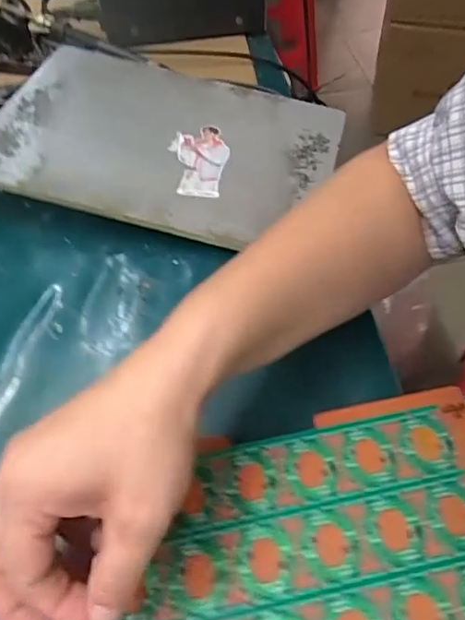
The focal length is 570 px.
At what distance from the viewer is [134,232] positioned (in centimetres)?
45.7

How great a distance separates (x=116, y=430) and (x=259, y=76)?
470 millimetres

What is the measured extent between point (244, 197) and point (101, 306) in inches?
5.63

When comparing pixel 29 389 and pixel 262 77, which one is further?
pixel 262 77

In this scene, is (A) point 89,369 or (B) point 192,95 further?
(B) point 192,95

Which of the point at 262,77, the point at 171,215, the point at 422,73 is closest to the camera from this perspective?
the point at 171,215

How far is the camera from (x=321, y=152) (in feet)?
1.65

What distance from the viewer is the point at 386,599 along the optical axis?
11.66 inches

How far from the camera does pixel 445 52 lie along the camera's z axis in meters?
1.48

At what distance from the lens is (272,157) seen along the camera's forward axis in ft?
1.61

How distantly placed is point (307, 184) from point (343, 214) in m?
0.14

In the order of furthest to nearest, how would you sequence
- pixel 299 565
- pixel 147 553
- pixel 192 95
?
pixel 192 95, pixel 299 565, pixel 147 553

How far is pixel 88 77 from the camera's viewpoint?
1.772 ft

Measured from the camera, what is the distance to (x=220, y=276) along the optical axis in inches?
11.78

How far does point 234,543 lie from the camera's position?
31.6cm

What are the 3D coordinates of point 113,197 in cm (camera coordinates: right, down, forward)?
(-9.5, -9.1, 45.2)

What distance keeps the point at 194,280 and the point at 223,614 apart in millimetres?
217

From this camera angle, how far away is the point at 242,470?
0.34 m

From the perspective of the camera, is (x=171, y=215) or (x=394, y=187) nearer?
(x=394, y=187)

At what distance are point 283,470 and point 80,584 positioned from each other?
0.12 m

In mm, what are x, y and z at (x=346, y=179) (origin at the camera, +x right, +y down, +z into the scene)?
(75, -87, 365)

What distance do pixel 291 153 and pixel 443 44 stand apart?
1.26m

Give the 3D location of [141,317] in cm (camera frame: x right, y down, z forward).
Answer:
(-6.5, 0.4, 41.8)
